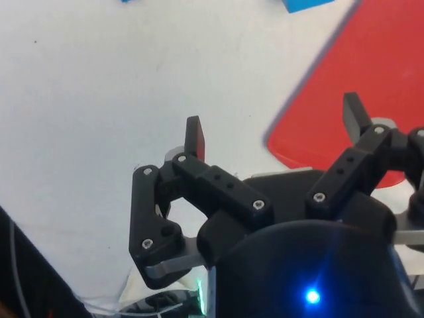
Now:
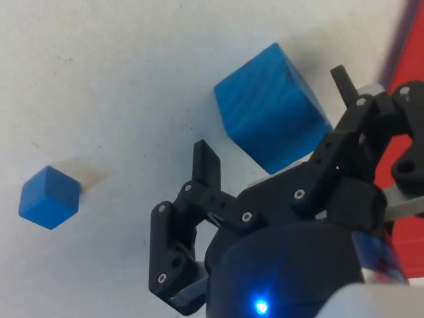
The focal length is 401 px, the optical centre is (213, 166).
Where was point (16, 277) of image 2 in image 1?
[43, 58]
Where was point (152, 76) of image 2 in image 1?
out of view
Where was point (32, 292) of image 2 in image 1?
[45, 82]
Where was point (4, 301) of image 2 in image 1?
[16, 82]
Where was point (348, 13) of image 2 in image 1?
out of view
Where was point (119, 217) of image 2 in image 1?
[155, 33]
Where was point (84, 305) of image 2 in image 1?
[75, 118]
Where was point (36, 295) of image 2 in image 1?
[45, 87]
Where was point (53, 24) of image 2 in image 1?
out of view
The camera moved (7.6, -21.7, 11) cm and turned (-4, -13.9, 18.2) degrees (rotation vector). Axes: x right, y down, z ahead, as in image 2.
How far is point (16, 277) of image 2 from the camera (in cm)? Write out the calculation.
Same point in image 1: (43, 58)
Lens distortion: small
Without the rotation = (43, 58) rotated by (4, 13.9, -18.2) degrees = (119, 78)
Parallax in y = 78 - 277 = -199 px
Pixels from centre = 78 - 166 = -88 px
Depth = (focal length * move down - pixels from centre * move ahead) / parallax = (401 * (-21.7) - (-88) * 11) / (-199) = (-8701.7 - (-968)) / (-199) = -7733.7 / (-199) = 38.9 cm
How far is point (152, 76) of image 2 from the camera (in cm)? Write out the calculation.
Same point in image 1: out of view, so can't triangulate
Depth ≈ 25.1 cm
